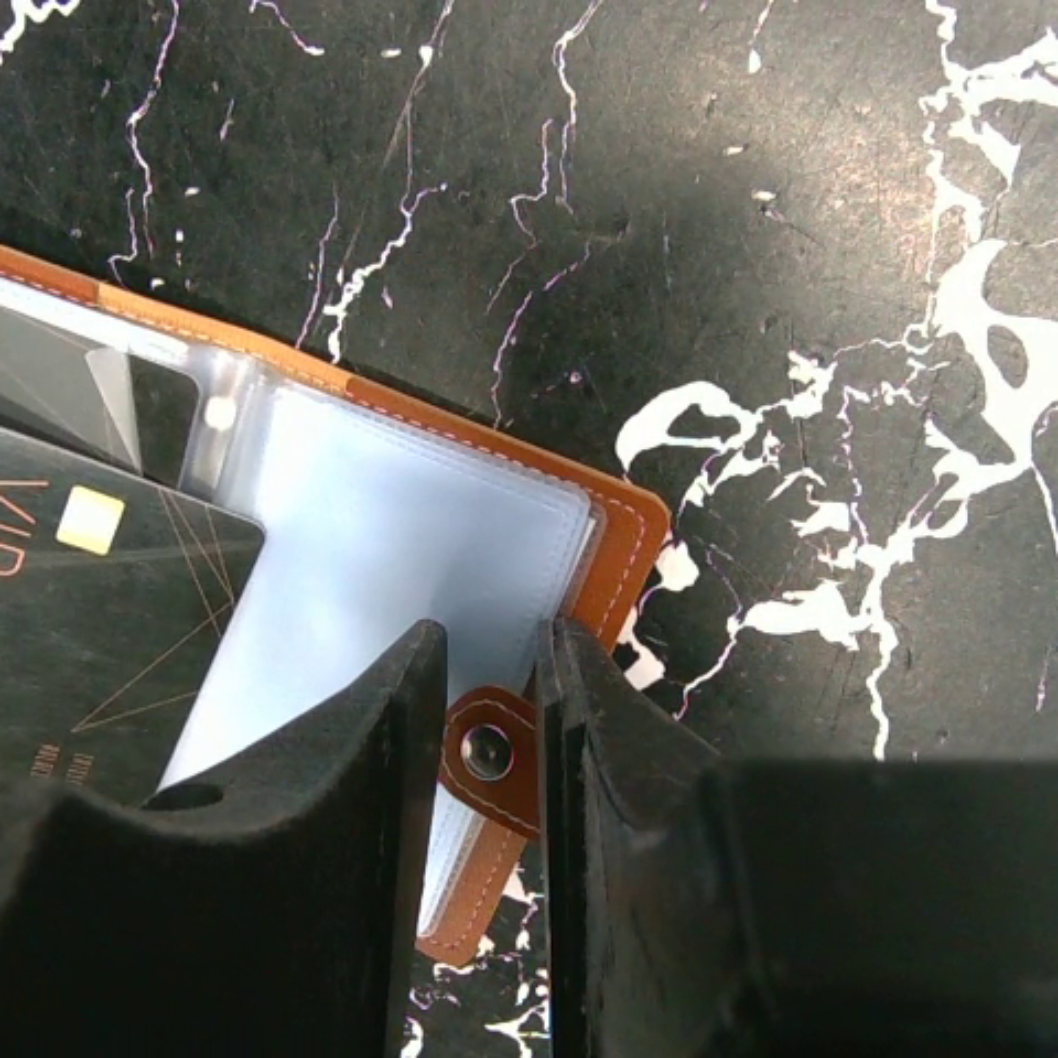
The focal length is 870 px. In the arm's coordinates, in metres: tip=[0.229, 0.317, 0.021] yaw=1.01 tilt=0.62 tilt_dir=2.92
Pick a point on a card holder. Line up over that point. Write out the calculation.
Card holder: at (400, 512)
Where the gripper would land: (491, 632)
Offset right in the picture ≈ -0.016 m
Offset up in the picture ≈ 0.020 m
Picture right, in the arm's axes = (cos(yaw), sin(yaw)) = (cos(1.01), sin(1.01)) = (0.532, 0.847)
Picture up, in the arm's axes = (-sin(yaw), cos(yaw)) = (-0.847, 0.532)
Move = offset right · picture right + offset up · picture up = -0.016 · (0.532, 0.847) + 0.020 · (-0.847, 0.532) = (-0.025, -0.003) m
New position = tip + move = (0.229, 0.317) + (-0.025, -0.003) = (0.204, 0.314) m
Length of the move = √((-0.025)² + (-0.003)²) = 0.025 m
Lined up before the move (within 0.02 m)? 0.025 ≥ 0.02, so no
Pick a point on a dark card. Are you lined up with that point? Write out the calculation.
Dark card: at (67, 673)
Where the gripper would land: (491, 632)
Offset right in the picture ≈ -0.076 m
Offset up in the picture ≈ -0.010 m
Picture right, in the arm's axes = (cos(yaw), sin(yaw)) = (cos(1.01), sin(1.01)) = (0.532, 0.847)
Picture up, in the arm's axes = (-sin(yaw), cos(yaw)) = (-0.847, 0.532)
Move = offset right · picture right + offset up · picture up = -0.076 · (0.532, 0.847) + (-0.010) · (-0.847, 0.532) = (-0.032, -0.070) m
New position = tip + move = (0.229, 0.317) + (-0.032, -0.070) = (0.197, 0.247) m
Length of the move = √((-0.032)² + (-0.070)²) = 0.077 m
Lined up (within 0.02 m)? 0.077 ≥ 0.02, so no
